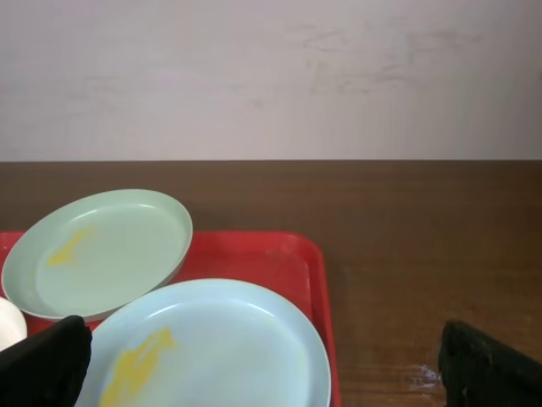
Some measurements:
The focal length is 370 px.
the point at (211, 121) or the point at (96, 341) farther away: the point at (211, 121)
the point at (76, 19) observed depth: 53.9 cm
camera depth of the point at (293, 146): 61.8 cm
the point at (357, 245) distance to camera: 41.0 cm
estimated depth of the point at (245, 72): 56.5 cm
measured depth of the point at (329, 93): 57.3 cm
